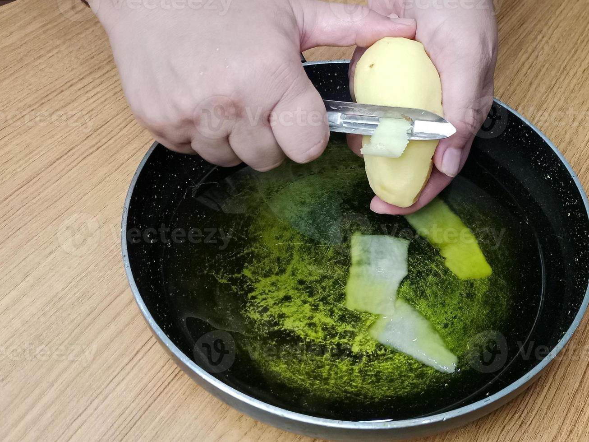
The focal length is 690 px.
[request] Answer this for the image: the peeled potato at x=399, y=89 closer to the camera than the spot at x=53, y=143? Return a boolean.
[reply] true
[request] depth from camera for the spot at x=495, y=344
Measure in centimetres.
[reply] approximately 36.2 centimetres
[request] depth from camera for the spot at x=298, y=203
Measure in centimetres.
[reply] approximately 42.6 centimetres
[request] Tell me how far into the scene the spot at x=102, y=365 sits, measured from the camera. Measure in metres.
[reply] approximately 0.347 metres
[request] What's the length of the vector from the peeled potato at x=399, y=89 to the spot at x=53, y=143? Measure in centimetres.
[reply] approximately 22.3 centimetres
